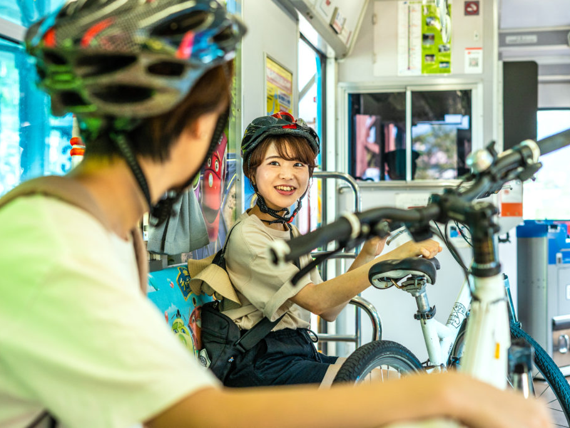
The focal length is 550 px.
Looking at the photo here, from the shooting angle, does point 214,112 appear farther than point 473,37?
No

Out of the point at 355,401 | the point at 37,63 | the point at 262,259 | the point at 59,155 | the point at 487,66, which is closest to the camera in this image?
the point at 355,401

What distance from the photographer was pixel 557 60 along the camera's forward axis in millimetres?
5777

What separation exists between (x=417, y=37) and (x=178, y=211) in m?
3.11

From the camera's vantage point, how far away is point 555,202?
6106mm

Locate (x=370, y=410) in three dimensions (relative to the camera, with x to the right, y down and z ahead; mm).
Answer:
(93, 215, 597)

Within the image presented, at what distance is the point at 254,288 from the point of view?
1.74 m

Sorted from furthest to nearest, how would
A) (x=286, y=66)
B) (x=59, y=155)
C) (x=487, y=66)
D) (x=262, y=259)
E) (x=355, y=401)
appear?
(x=487, y=66) > (x=286, y=66) > (x=262, y=259) > (x=59, y=155) > (x=355, y=401)

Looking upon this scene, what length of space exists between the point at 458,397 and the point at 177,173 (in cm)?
49

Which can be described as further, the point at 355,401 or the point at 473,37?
the point at 473,37

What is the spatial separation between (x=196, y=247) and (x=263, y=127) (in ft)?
1.54

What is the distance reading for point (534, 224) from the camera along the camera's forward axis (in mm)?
4512

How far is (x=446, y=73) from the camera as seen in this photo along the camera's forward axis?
417 centimetres

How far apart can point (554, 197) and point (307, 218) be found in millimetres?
3553

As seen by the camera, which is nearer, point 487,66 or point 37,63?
point 37,63

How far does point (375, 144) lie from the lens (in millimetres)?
4335

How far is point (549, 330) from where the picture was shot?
4.48m

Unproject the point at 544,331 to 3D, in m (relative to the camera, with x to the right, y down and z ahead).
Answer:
(2.15, 0.97, 4.47)

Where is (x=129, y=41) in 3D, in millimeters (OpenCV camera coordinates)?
(-194, -216, 688)

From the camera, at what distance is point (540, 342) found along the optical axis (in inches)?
177

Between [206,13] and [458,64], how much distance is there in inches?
149

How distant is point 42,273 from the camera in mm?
564

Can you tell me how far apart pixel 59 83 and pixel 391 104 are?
149 inches
